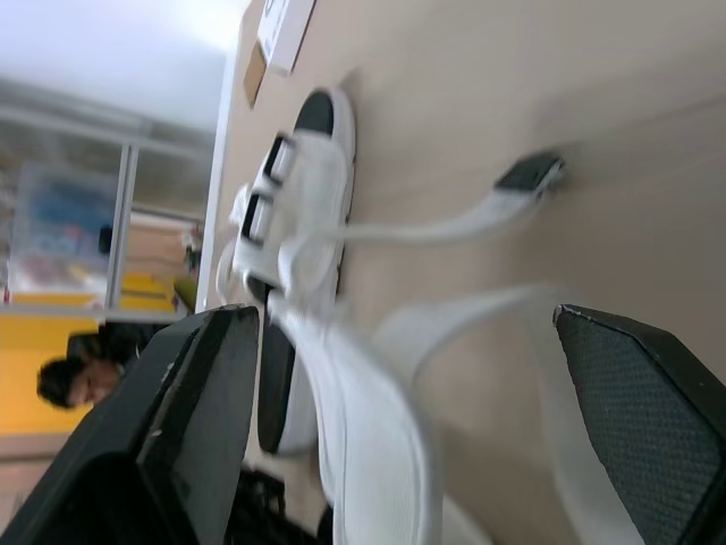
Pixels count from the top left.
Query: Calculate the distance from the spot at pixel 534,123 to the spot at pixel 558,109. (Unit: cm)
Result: approx 1.1 centimeters
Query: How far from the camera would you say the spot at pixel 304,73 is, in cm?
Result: 43.7 centimeters.
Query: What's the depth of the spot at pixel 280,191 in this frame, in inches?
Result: About 11.0 inches from the camera.
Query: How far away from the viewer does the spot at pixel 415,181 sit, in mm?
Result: Approximately 248 millimeters.
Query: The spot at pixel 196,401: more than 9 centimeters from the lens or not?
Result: no
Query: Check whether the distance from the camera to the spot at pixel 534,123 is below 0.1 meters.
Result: no
